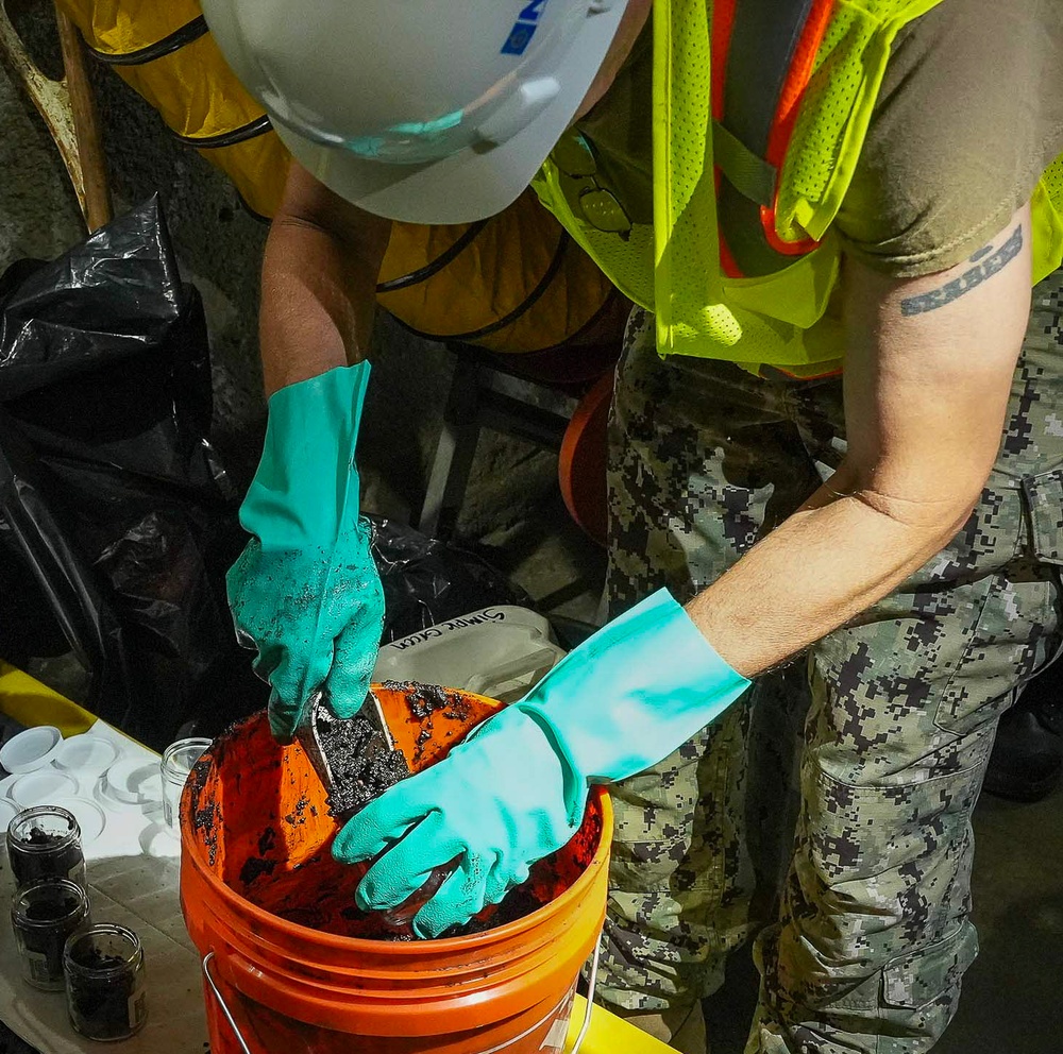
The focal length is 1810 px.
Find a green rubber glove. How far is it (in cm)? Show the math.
Position in the image: (540, 765)
Edges: (358, 902), (703, 641)
Size in the image = √((703 - 358)² + (902 - 641)²) = 433 px
Actual size ≈ 28.8 cm
Distance = focal length × actual size / size in the image = 1810 × 28.8 / 433 = 120.4 cm
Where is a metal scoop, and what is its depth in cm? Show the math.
Position in the image: (351, 753)
Edges: (319, 691), (373, 798)
Size in the image = √((373 - 319)² + (798 - 691)²) = 120 px
Actual size ≈ 8.8 cm
Distance = focal length × actual size / size in the image = 1810 × 8.8 / 120 = 132.7 cm
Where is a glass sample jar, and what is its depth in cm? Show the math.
Position in the image: (105, 982)
Edges: (100, 923), (111, 1039)
Size in the image = √((111 - 100)² + (1039 - 923)²) = 117 px
Actual size ≈ 8.8 cm
Distance = focal length × actual size / size in the image = 1810 × 8.8 / 117 = 136.1 cm
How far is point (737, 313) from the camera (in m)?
1.306
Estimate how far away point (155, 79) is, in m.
1.972
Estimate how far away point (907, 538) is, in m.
1.233
